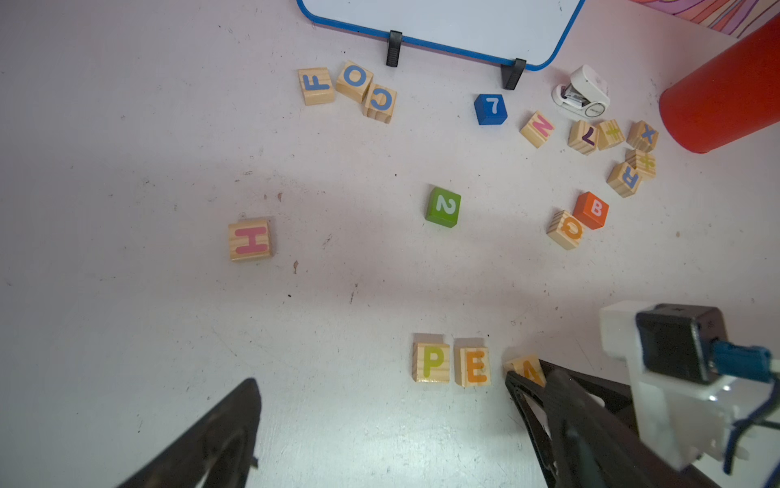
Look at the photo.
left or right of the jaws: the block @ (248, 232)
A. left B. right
A. left
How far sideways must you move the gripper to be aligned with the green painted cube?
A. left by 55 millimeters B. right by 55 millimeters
B. right by 55 millimeters
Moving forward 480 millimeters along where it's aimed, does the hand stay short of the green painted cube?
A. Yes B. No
B. No
